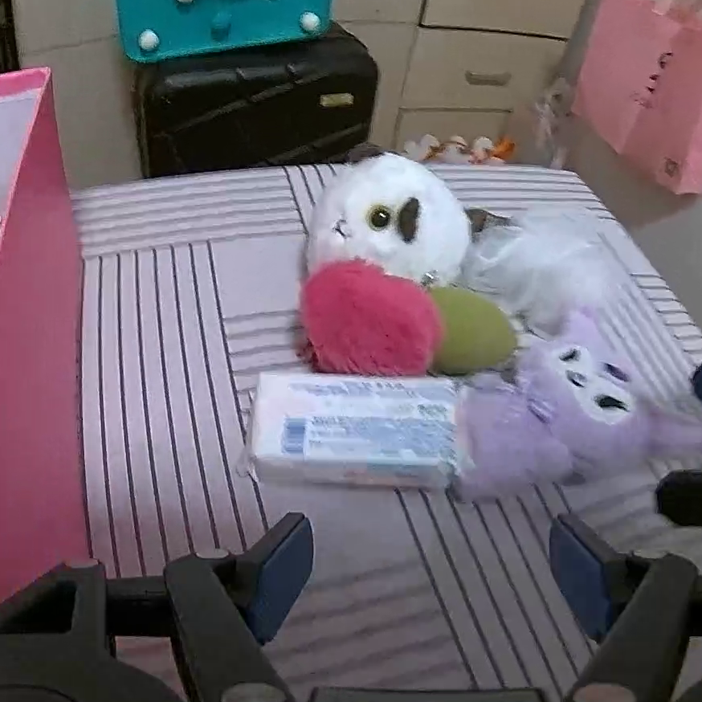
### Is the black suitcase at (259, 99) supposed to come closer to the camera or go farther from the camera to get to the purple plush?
Closer

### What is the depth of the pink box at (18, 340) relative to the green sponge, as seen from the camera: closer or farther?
Closer

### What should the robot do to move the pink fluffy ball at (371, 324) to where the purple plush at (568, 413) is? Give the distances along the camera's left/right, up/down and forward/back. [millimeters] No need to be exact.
79 mm to the right, 35 mm down and 9 mm forward

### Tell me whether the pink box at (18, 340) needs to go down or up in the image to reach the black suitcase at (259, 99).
Up

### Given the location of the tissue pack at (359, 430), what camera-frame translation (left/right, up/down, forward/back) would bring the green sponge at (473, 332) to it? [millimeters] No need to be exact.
46 mm to the left, 40 mm down and 38 mm back

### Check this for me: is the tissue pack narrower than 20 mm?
Nope

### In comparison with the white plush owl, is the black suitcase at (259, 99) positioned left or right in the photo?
Left

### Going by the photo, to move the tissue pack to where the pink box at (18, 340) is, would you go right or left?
Left

